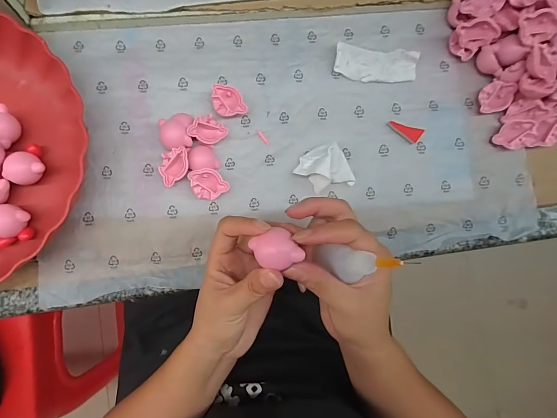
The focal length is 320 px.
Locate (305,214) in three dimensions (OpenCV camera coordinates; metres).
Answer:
(0.018, 0.003, 0.228)

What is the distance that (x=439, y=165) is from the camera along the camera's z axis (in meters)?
0.341

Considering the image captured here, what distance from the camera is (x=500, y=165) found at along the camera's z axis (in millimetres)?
352

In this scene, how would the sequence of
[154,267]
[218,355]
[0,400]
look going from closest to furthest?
[218,355]
[154,267]
[0,400]

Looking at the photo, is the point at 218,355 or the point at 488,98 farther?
the point at 488,98

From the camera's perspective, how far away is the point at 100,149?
28.4 centimetres

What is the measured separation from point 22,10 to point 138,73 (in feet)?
0.365

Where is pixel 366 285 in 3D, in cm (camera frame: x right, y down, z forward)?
(5.9, 5.2, 22.8)

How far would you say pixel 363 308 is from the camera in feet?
0.757

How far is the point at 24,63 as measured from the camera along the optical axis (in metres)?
0.272

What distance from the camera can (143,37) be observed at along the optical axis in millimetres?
307

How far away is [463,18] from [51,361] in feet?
2.572

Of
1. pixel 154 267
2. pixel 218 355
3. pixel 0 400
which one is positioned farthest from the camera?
pixel 0 400

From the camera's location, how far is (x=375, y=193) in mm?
327

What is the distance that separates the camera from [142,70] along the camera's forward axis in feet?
0.992

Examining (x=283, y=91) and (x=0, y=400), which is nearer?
(x=283, y=91)

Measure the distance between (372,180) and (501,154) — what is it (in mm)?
136

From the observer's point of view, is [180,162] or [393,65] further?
[393,65]

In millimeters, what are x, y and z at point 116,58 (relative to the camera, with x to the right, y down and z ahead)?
(-160, -148, 299)

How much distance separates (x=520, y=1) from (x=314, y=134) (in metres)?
0.217

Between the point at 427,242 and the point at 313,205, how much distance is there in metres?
0.166

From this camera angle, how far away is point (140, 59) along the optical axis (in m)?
0.303

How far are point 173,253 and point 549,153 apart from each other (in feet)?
1.358
